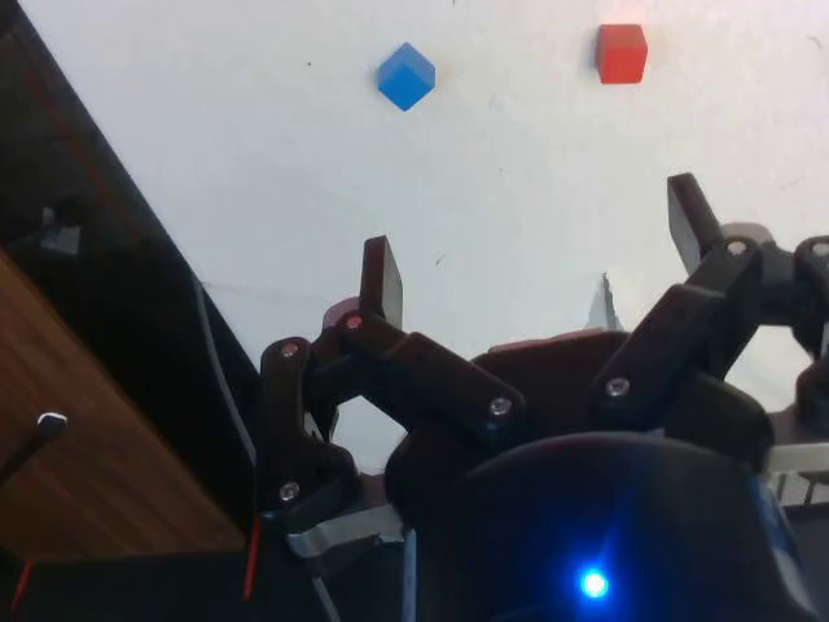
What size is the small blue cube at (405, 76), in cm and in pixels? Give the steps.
True span ≈ 3.9 cm
Edge pixels: (386, 96), (425, 58)
Span in pixels = sqrt((425 - 386)^2 + (96 - 58)^2) = 54 px
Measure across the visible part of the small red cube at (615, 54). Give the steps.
True span ≈ 3.2 cm
Edge pixels: (597, 54), (647, 54)
Span in pixels = 647 - 597 = 50 px
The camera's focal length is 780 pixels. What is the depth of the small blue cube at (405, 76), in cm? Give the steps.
Depth = focal length * true span / span in pixels = 780 * 3.9 / 54 = 56.3 cm
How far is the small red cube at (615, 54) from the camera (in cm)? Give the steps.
Depth = focal length * true span / span in pixels = 780 * 3.2 / 50 = 49.9 cm
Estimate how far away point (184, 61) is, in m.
0.58
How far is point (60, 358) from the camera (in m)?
0.91
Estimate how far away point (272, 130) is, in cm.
62.3
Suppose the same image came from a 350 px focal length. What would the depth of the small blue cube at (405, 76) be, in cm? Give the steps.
Depth = focal length * true span / span in pixels = 350 * 3.9 / 54 = 25.3 cm
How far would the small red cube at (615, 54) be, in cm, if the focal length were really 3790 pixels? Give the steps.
Depth = focal length * true span / span in pixels = 3790 * 3.2 / 50 = 242.6 cm
